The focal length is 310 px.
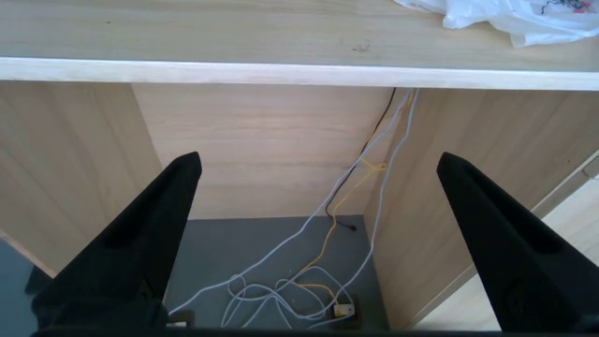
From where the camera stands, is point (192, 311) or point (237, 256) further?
point (237, 256)

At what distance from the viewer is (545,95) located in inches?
18.27

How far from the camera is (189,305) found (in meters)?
1.018

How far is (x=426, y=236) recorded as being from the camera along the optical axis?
2.600ft

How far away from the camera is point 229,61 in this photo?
0.719 feet

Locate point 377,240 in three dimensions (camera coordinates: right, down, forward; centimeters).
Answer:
(27.2, 23.3, 111.0)

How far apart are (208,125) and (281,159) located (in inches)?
9.90

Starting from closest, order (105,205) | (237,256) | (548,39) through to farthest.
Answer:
1. (548,39)
2. (105,205)
3. (237,256)

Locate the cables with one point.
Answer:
[309,280]

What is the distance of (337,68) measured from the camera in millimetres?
227

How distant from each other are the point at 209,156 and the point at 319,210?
0.477 metres

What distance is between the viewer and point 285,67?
0.222 meters

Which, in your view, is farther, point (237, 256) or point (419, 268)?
point (237, 256)

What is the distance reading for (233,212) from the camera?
1.190 meters

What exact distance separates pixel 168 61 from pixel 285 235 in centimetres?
102.2

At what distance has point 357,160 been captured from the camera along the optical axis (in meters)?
1.020

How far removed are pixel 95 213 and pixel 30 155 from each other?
0.198 m

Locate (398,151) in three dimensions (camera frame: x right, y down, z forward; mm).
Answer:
(290, -70, 931)
